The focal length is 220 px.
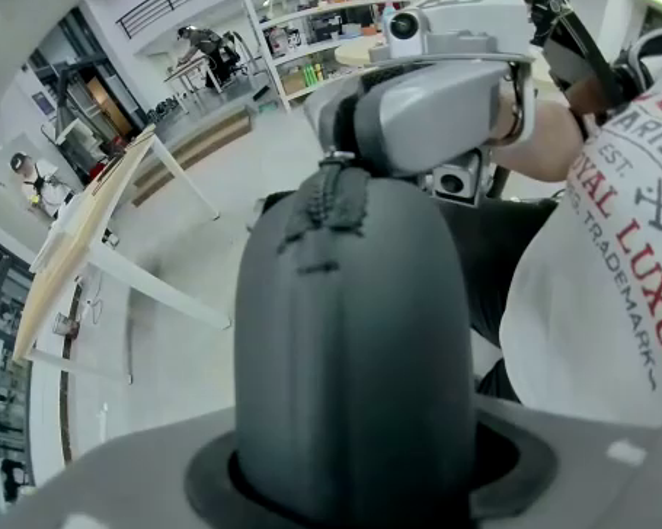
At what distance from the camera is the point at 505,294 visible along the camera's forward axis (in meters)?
0.27

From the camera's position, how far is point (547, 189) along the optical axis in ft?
2.37

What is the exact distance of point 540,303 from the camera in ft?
0.57

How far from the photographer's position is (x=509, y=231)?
28.2 cm

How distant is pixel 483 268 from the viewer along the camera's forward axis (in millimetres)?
301

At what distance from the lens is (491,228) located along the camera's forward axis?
1.003ft

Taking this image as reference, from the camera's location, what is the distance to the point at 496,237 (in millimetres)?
295

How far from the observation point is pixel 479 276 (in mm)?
305
